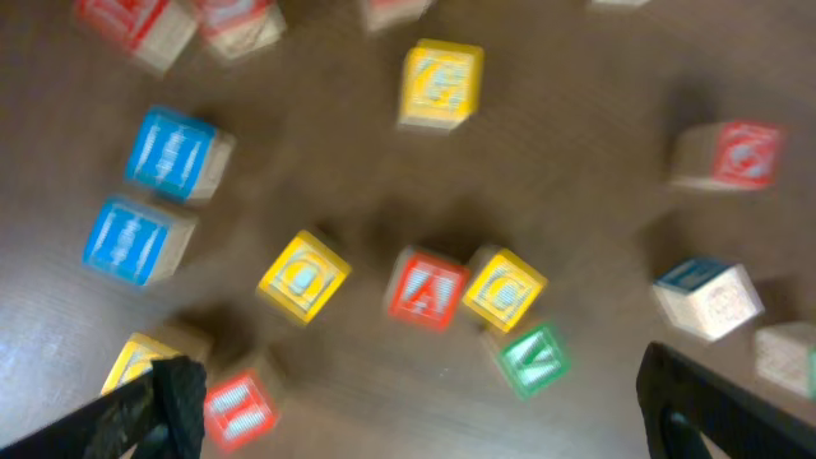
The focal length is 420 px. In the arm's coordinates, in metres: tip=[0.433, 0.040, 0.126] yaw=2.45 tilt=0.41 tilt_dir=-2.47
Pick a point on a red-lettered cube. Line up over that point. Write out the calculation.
Red-lettered cube: pixel (429, 279)
Spot straight below the gripper: (384, 278)
Gap right in the picture ≈ 0.020 m
Gap up in the picture ≈ 0.004 m
Picture right, in the arm's axes = (cos(yaw), sin(yaw)) = (cos(2.45), sin(2.45)) = (-0.770, 0.638)
Picture up, in the arm's axes = (-sin(yaw), cos(yaw)) = (-0.638, -0.770)
Move = gap right · picture right + gap up · picture up = 0.020 · (-0.770, 0.638) + 0.004 · (-0.638, -0.770) = (-0.018, 0.010) m
Target = tip + move = (0.433, 0.040) + (-0.018, 0.010) = (0.415, 0.050) m
Distance to move = √((-0.018)² + 0.010²) = 0.021 m
Already lined up (within 0.02 m)? 0.021 ≥ 0.02, so no
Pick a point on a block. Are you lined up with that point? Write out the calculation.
Block: pixel (704, 291)
Spot straight below the gripper: (384, 278)
Gap right in the picture ≈ 0.165 m
Gap up in the picture ≈ -0.003 m
Picture right, in the arm's axes = (cos(yaw), sin(yaw)) = (cos(2.45), sin(2.45)) = (-0.770, 0.638)
Picture up, in the arm's axes = (-sin(yaw), cos(yaw)) = (-0.638, -0.770)
Move = gap right · picture right + gap up · picture up = 0.165 · (-0.770, 0.638) + (-0.003) · (-0.638, -0.770) = (-0.125, 0.108) m
Target = tip + move = (0.433, 0.040) + (-0.125, 0.108) = (0.308, 0.148) m
Distance to move = √((-0.125)² + 0.108²) = 0.165 m
Lined up (within 0.02 m)? 0.165 ≥ 0.02, so no
